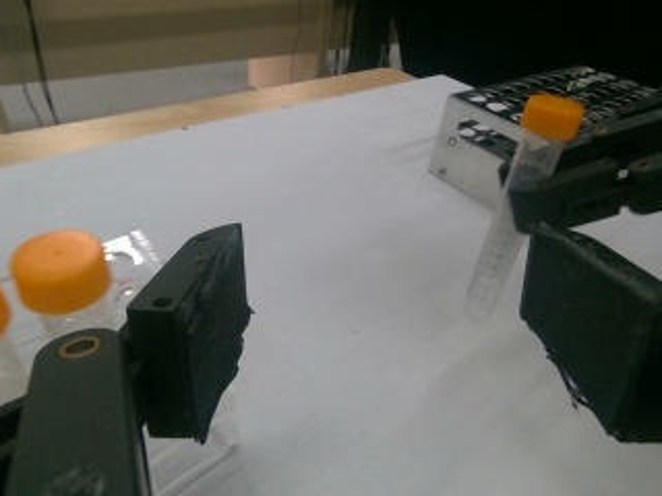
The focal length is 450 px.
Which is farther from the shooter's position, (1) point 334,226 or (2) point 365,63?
(2) point 365,63

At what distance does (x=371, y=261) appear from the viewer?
311 mm

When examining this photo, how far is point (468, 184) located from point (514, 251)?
7.98 inches

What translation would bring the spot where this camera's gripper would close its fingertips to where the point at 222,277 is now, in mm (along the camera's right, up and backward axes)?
(-32, 2, 29)

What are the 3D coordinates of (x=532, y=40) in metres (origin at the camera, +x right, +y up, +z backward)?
(0.507, 0.522, -1.111)

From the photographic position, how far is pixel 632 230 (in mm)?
376

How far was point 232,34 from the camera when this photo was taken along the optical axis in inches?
61.60

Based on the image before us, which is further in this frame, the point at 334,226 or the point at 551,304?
the point at 334,226

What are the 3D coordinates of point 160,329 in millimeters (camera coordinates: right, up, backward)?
(-26, -12, -68)

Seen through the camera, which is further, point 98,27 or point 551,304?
point 98,27

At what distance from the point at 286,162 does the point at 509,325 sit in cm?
23.5

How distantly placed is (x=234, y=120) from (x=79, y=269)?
37.5 centimetres

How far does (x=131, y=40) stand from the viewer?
4.594 ft

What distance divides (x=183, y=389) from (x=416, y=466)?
164mm

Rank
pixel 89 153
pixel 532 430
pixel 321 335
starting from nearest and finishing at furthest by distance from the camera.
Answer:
pixel 532 430, pixel 321 335, pixel 89 153

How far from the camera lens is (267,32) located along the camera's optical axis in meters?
1.63

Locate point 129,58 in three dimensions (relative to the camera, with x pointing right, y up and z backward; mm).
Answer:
(-639, 601, -1427)

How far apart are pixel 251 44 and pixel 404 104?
127.1 centimetres

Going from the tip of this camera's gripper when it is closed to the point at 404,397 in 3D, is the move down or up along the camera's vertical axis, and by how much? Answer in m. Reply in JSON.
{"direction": "down", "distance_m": 0.069}

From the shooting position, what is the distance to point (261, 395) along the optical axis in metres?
0.22

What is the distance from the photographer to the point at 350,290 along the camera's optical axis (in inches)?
11.25

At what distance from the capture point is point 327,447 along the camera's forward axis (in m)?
0.20

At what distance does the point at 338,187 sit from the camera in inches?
15.02

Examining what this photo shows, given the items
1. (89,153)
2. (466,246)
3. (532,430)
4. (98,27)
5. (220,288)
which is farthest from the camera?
(98,27)

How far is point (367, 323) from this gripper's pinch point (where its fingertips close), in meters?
0.16

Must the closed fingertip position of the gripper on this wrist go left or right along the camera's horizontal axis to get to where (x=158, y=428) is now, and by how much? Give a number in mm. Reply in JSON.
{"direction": "left", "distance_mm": 40}

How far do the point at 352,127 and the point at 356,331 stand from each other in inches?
11.03
